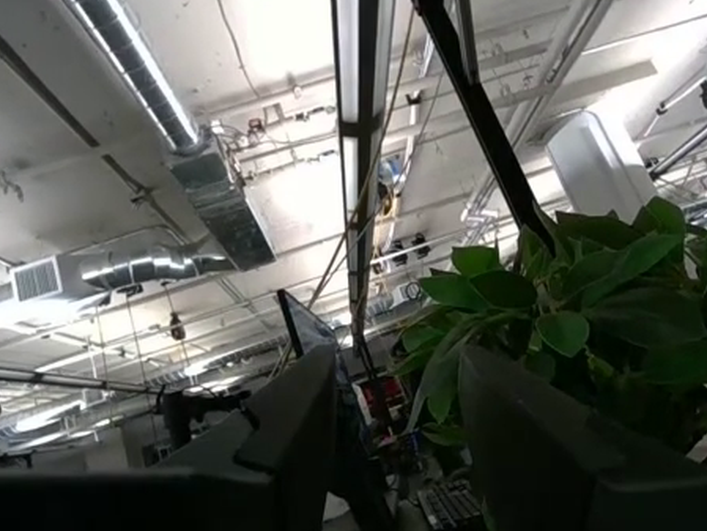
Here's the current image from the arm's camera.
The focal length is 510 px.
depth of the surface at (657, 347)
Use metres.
approx. 0.17 meters
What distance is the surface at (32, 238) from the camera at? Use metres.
approx. 3.10 meters
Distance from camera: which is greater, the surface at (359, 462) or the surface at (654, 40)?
the surface at (654, 40)
